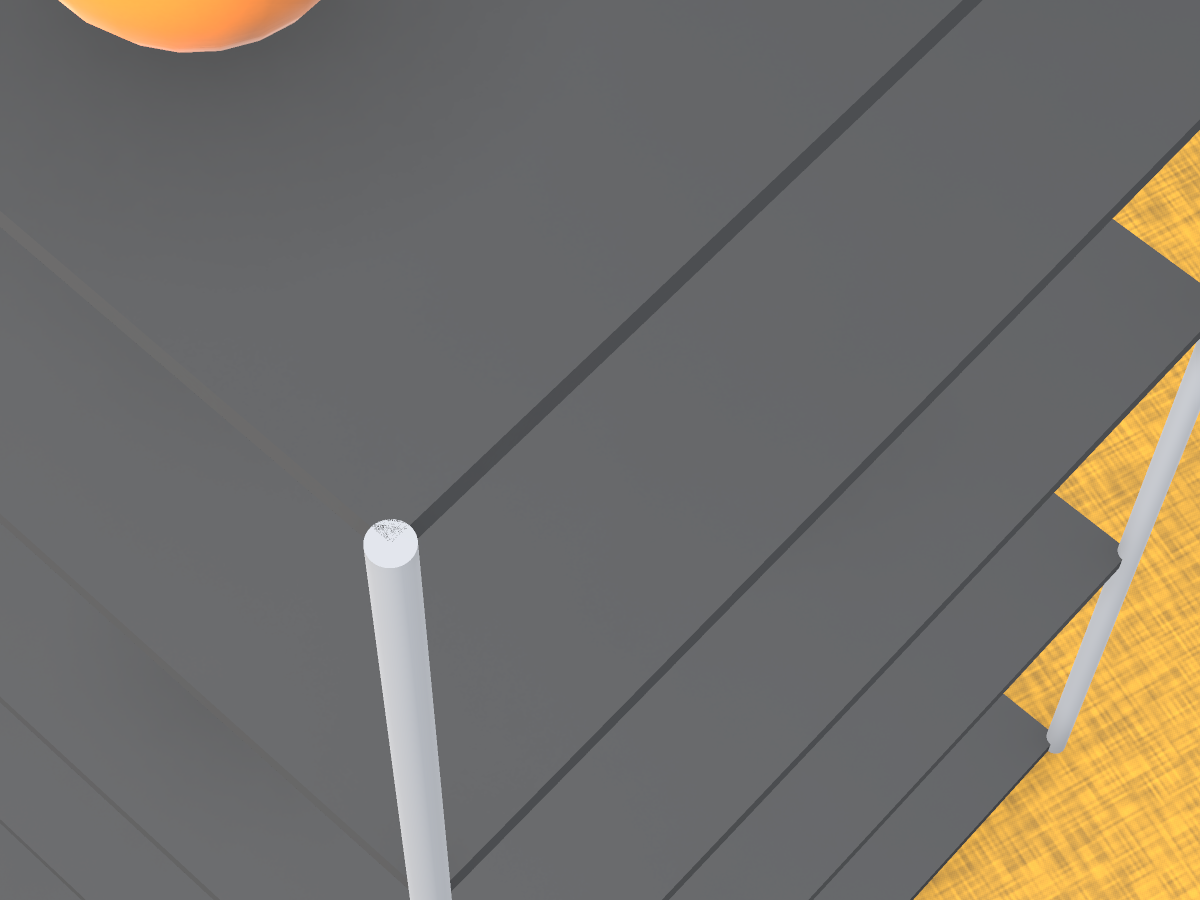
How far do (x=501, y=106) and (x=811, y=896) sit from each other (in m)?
0.493

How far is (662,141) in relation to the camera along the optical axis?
481mm

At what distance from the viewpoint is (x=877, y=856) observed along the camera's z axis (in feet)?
3.631

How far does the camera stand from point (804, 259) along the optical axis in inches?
25.96

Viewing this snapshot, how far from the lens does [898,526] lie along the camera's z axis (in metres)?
0.809

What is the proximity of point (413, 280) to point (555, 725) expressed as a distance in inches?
6.42

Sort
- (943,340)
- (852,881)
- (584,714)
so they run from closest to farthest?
(584,714)
(943,340)
(852,881)

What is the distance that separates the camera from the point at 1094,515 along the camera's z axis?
3.875 ft

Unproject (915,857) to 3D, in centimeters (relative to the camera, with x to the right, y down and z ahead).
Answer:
(11.6, 14.9, 110.7)

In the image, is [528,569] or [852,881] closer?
[528,569]

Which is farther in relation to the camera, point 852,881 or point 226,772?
point 852,881

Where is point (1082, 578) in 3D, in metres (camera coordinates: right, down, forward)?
(0.157, 0.042, 0.981)

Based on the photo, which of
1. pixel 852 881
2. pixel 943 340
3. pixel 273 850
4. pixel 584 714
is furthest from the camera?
pixel 852 881

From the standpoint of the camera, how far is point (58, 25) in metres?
0.490

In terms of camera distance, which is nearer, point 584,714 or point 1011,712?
point 584,714

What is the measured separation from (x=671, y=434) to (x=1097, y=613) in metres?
0.420

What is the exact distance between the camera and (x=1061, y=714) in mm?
1102

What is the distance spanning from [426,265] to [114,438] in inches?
7.29

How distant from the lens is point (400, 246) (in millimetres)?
472

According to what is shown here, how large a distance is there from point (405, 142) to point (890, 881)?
2.196 ft

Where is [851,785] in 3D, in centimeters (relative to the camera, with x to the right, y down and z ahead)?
(7.9, 10.5, 94.7)

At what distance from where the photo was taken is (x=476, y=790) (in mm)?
602
